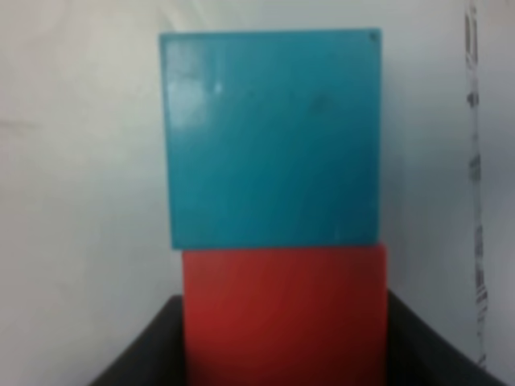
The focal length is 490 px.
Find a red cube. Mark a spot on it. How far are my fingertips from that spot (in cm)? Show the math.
Where the fingertips would meet: pixel (269, 315), depth ≈ 12.0 cm
Red cube: pixel (282, 314), depth ≈ 10.3 cm
Ahead = object depth − fingertip depth = 10.3 − 12.0 = -1.7 cm
Right of the fingertips ≈ 0.2 cm
Down from the fingertips ≈ -0.5 cm
Distance = √(ahead² + right² + down²) = √((-1.7)² + 0.2² + (-0.5)²) = 1.8 cm
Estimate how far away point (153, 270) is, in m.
0.13
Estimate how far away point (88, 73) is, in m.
0.12
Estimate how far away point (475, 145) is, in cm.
12.9
